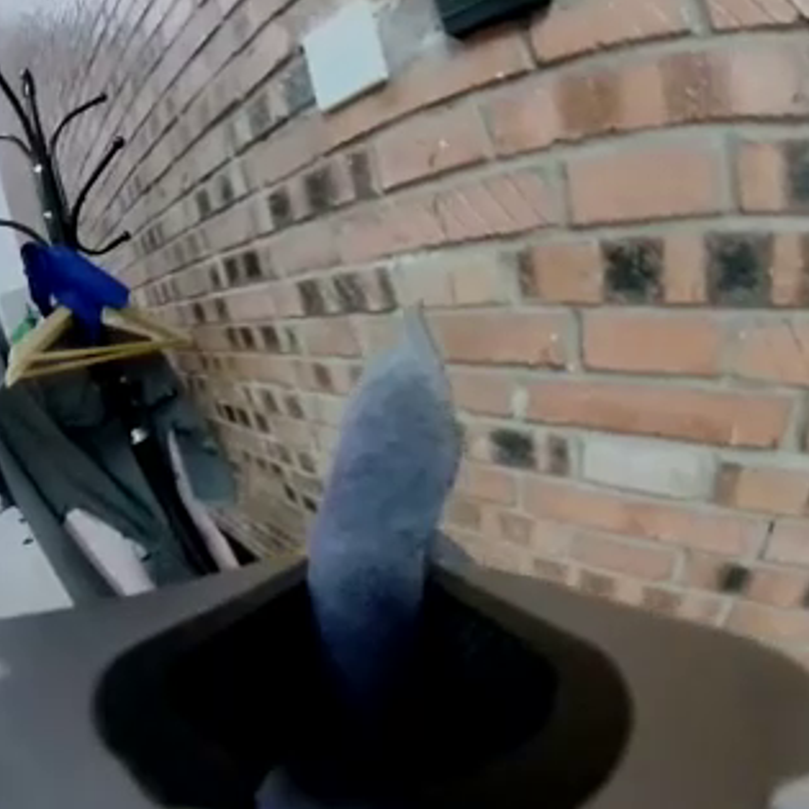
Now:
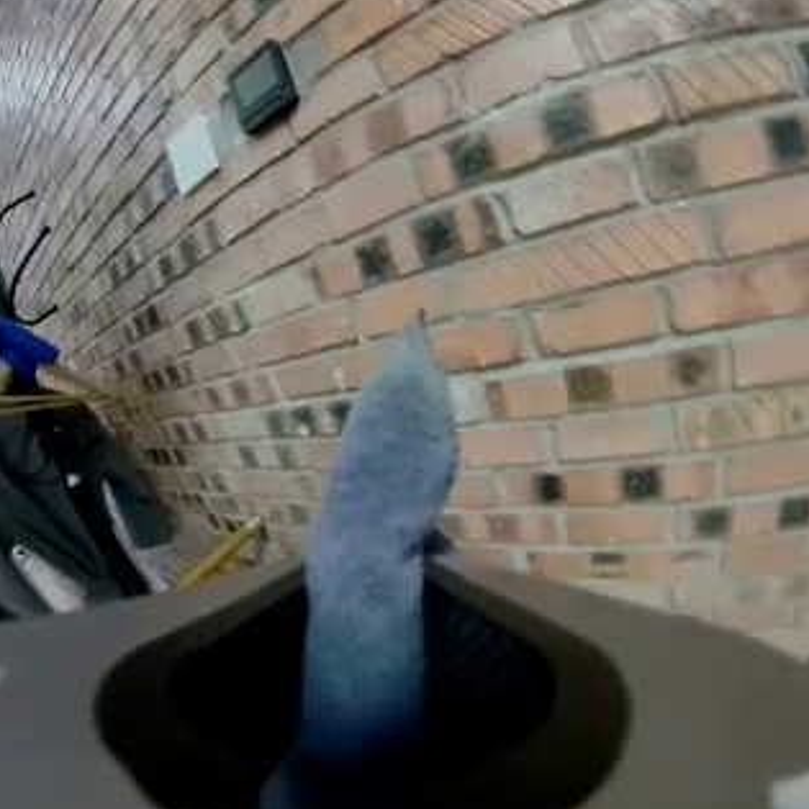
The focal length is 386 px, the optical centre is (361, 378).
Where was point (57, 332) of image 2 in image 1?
[125, 260]
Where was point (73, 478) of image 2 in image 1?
[138, 435]
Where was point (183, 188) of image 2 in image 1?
[323, 102]
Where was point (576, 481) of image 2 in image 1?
[766, 579]
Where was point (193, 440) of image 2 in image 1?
[284, 412]
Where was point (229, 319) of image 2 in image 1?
[367, 292]
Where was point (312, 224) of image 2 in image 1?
[539, 192]
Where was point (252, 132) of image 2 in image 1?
[458, 35]
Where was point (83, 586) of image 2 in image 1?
[141, 549]
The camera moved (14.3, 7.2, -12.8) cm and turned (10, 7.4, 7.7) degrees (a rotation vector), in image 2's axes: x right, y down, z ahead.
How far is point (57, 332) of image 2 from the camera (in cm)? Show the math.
Same point in image 1: (125, 260)
Lens distortion: too large to triangulate
Depth by eye: about 103.1 cm
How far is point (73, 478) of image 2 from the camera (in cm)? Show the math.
Same point in image 1: (138, 435)
Lens distortion: too large to triangulate
Depth by eye: about 76.2 cm
